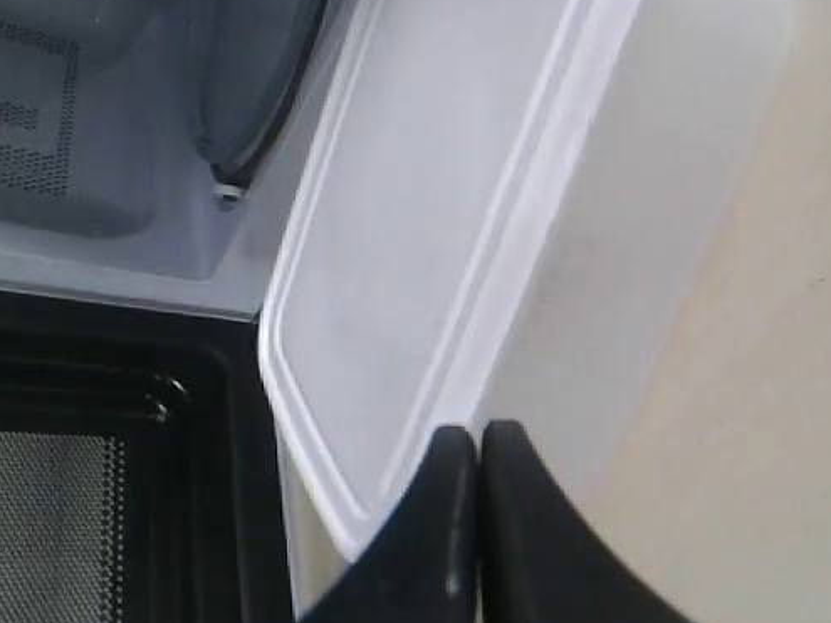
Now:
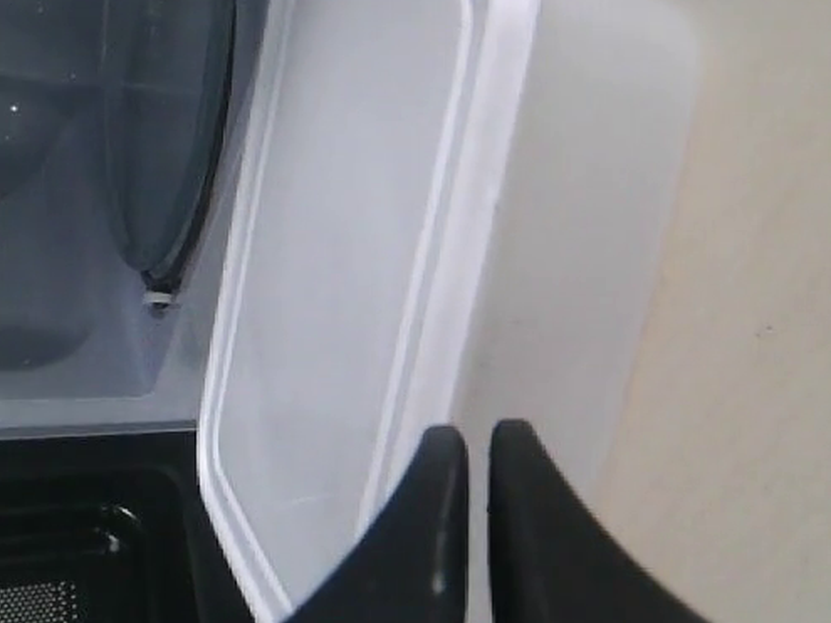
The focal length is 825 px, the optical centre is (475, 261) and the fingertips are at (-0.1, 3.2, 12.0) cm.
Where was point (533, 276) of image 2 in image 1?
[609, 202]
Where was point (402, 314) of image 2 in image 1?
[483, 220]
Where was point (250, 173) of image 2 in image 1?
[344, 75]
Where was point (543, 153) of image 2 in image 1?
[639, 85]
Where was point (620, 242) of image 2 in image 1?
[693, 184]
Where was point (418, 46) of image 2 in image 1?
out of view
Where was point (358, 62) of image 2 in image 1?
out of view
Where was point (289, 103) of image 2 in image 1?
[395, 9]
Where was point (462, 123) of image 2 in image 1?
[571, 43]
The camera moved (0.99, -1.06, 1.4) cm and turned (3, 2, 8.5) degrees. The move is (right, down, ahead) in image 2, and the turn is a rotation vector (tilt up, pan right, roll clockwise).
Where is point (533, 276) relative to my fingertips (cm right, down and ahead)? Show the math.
Same point in image 1: (609, 202)
Lens distortion: small
Corrected for the turn = (609, 202) rotated by (-3, -2, -8.5) degrees = (572, 228)
Parallax in y = 228 - 276 = -48 px
Pixels from centre = 228 - 261 = -33 px
Depth = (focal length * move down - pixels from centre * move ahead) / parallax = (825 * (-1.06) - (-33) * 1.4) / (-48) = (-874.5 - (-46.2)) / (-48) = -828.3 / (-48) = 17.3 cm
Right of the camera = (x - centre x) * depth / focal length = (533 - 475) * 17.3 / 825 = 1.2 cm
Down from the camera = (y - centre y) * depth / focal length = (276 - 261) * 17.3 / 825 = 0.3 cm
From the fingertips = (right, down, depth) - fingertips = (1.2, 0.3, 17.3) - (-0.1, 3.2, 12.0) = (1.3, -2.9, 5.3) cm
Between the fingers? no
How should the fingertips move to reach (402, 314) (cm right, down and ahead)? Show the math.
Same point in image 1: (483, 220)
Lens distortion: small
Corrected for the turn = (483, 220) rotated by (-3, -2, -8.5) degrees = (451, 264)
Parallax in y = 264 - 314 = -50 px
Pixels from centre = 264 - 261 = 3 px
Depth = (focal length * move down - pixels from centre * move ahead) / parallax = (825 * (-1.06) - 3 * 1.4) / (-50) = (-874.5 - 4.2) / (-50) = -878.7 / (-50) = 17.6 cm
Right of the camera = (x - centre x) * depth / focal length = (402 - 475) * 17.6 / 825 = -1.6 cm
Down from the camera = (y - centre y) * depth / focal length = (314 - 261) * 17.6 / 825 = 1.1 cm
From the fingertips = (right, down, depth) - fingertips = (-1.6, 1.1, 17.6) - (-0.1, 3.2, 12.0) = (-1.5, -2.1, 5.6) cm
Between the fingers? no
